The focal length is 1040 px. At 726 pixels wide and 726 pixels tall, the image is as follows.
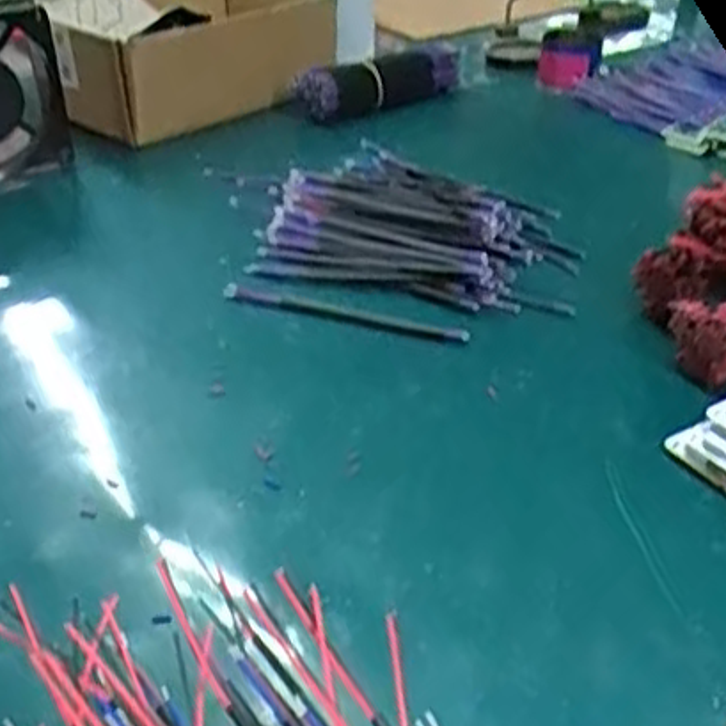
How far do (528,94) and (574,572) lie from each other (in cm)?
59.1

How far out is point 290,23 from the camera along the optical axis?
34.46 inches

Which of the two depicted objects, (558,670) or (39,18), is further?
(39,18)

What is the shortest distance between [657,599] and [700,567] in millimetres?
29

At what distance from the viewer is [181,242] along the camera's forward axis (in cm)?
65.7

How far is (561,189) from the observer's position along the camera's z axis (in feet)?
2.45

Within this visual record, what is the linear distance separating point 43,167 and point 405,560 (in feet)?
1.58

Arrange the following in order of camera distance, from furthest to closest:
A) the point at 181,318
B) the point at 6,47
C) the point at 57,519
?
the point at 6,47, the point at 181,318, the point at 57,519

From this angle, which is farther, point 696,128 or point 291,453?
point 696,128

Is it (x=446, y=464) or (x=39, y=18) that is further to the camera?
(x=39, y=18)

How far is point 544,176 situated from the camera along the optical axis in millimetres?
757

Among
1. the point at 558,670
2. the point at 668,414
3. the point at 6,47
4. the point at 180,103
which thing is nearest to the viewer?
the point at 558,670

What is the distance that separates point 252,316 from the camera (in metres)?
0.60

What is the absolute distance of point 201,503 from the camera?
1.512ft

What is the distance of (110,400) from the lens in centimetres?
53.7

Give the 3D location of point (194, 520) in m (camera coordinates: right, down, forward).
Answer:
(-0.073, 0.069, 0.451)

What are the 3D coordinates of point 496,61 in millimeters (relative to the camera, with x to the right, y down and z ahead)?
(127, -288, 984)

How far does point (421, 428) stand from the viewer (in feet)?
1.65

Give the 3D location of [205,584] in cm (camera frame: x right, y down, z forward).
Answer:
(-6.4, 8.9, 41.9)

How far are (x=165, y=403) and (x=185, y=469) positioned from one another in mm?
58

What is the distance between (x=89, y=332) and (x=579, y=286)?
292 millimetres

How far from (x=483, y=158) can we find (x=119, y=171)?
280 millimetres

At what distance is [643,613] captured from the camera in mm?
408
